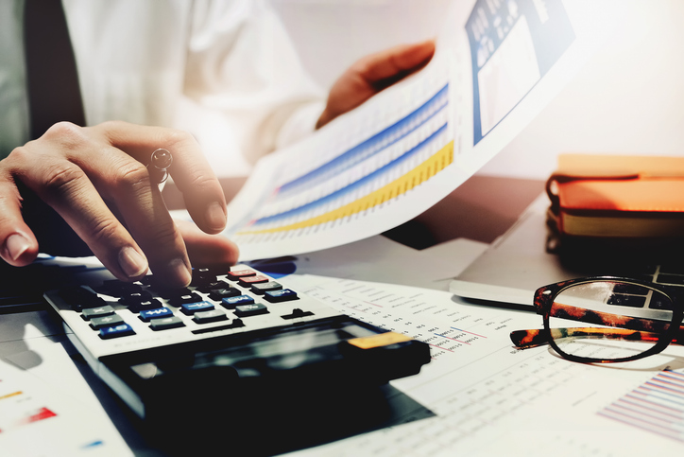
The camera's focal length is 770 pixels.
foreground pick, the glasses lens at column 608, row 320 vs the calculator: calculator
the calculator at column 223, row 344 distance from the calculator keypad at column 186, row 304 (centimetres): 4.1
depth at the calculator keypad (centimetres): 33.6
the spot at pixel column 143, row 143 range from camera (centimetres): 41.6
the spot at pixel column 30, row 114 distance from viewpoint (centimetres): 43.5
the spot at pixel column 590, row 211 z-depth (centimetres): 42.3
